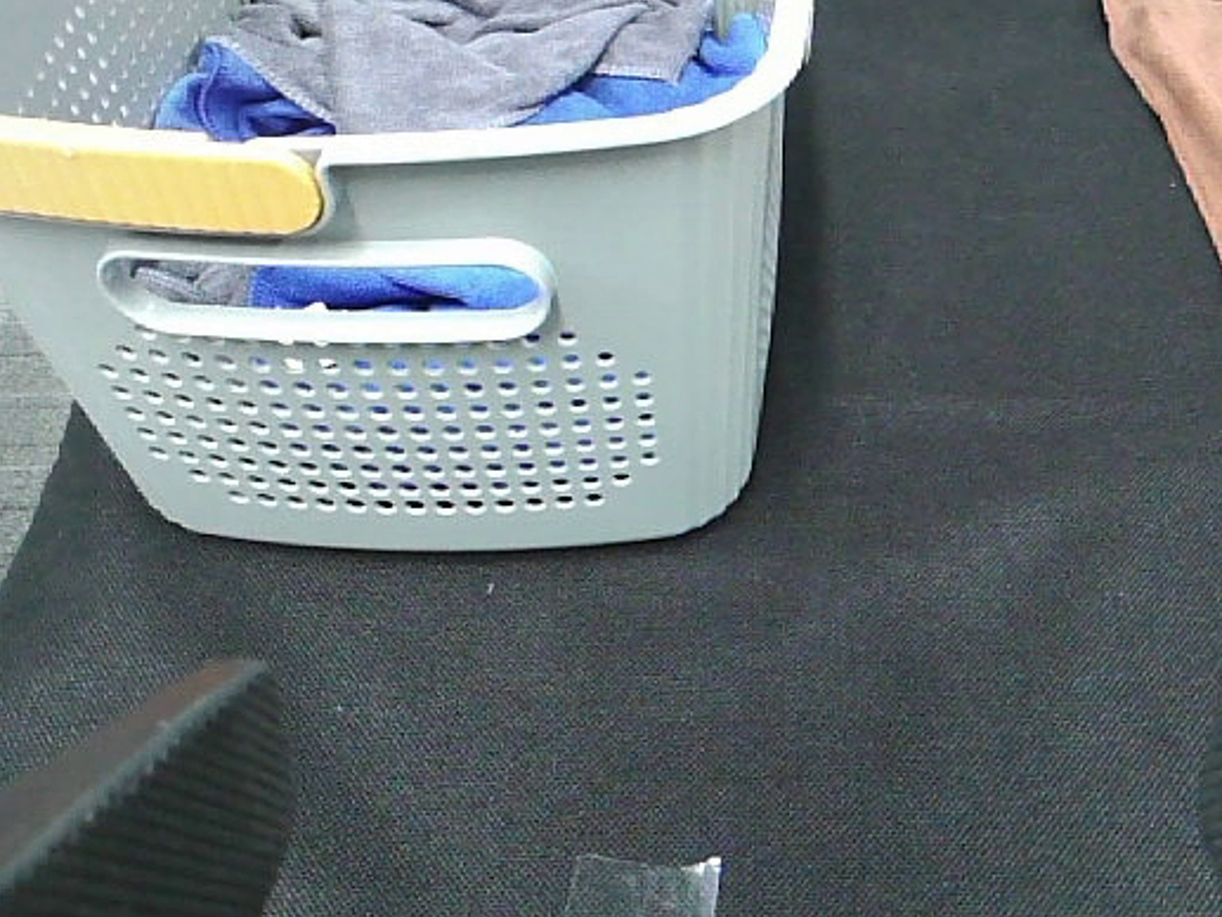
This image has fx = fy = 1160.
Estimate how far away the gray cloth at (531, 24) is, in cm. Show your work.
Actual size ≈ 21.2 cm
Edges: (230, 29), (707, 22)
Size in the image = √((707 − 230)² + (29 − 22)²) = 477 px
Distance = focal length × actual size ÷ size in the image = 1160 × 21.2 ÷ 477 = 51.6 cm
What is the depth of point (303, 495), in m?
0.398
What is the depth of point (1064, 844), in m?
0.363
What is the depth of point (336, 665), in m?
0.404
